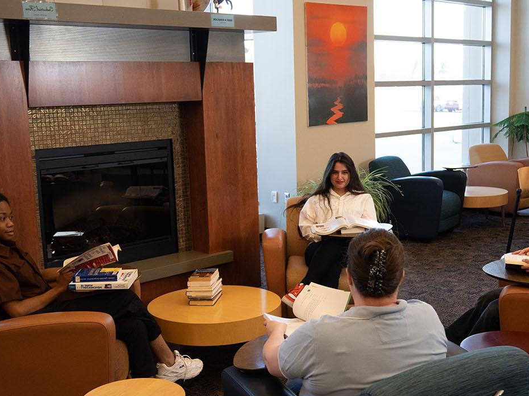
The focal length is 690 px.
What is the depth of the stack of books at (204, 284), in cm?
376.0
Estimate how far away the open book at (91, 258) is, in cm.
334.6
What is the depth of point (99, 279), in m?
3.27
